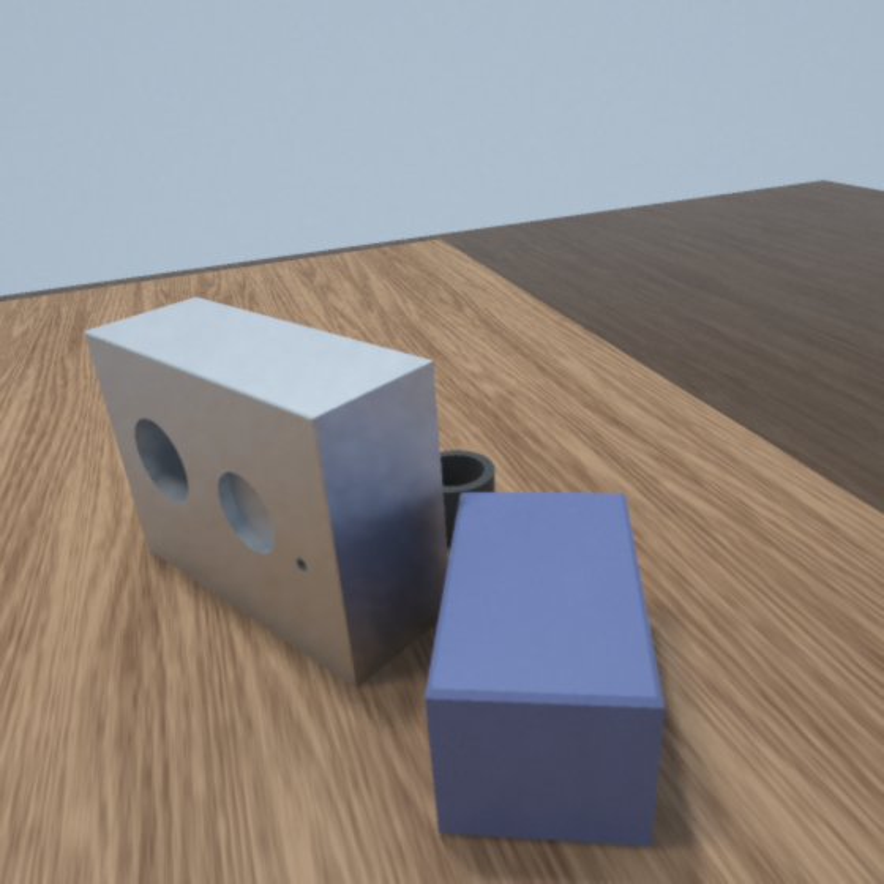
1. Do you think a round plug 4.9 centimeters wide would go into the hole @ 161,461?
No.
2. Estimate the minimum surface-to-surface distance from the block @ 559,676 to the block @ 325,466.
About 0.5 centimeters.
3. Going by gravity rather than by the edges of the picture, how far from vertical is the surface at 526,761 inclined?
About 0°.
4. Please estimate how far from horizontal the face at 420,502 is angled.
About 90°.
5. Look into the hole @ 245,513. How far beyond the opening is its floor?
About 0.5 centimeters.
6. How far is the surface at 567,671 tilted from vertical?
About 90°.
